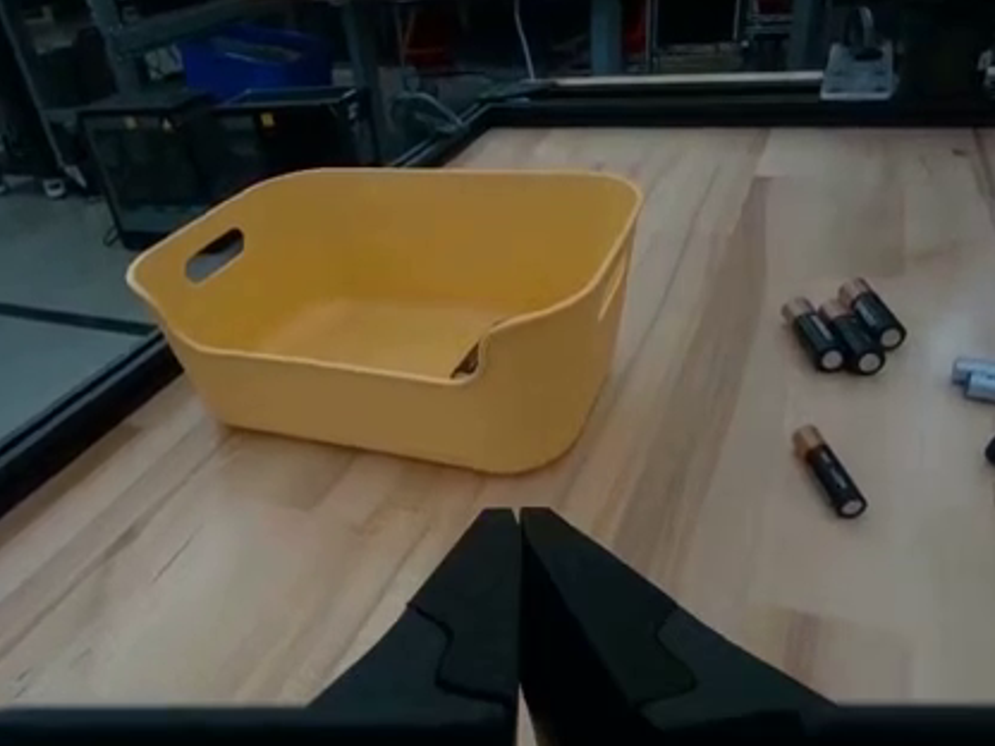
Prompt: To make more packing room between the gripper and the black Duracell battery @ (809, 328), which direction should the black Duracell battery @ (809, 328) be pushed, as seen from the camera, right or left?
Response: right

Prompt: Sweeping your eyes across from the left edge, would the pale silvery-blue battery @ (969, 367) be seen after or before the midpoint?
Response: after

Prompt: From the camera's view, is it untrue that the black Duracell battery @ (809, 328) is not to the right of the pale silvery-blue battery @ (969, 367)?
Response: no

